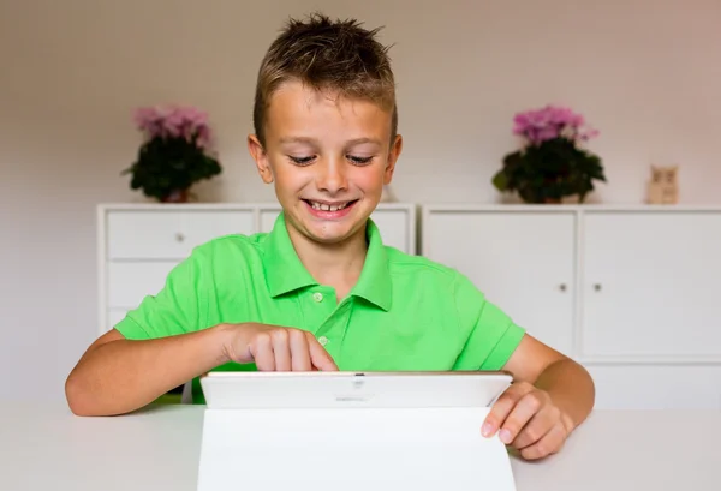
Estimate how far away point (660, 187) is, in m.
2.965
